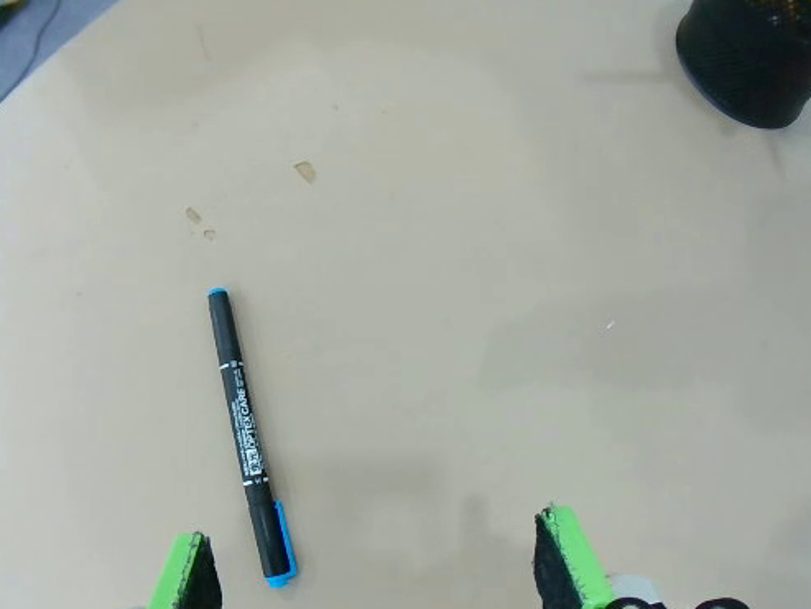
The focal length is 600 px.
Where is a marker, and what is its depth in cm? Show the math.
Pixel: (249, 440)
Edges: (215, 288), (284, 585)
Apparent size = √((284 - 215)² + (585 - 288)²) = 305 px
True size ≈ 13.2 cm
Distance = focal length × true size / apparent size = 600 × 13.2 / 305 = 26.0 cm
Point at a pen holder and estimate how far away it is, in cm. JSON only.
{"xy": [775, 45], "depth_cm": 17.2}
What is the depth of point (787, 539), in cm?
21.2
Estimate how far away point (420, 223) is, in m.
0.25
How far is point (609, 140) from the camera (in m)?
0.24
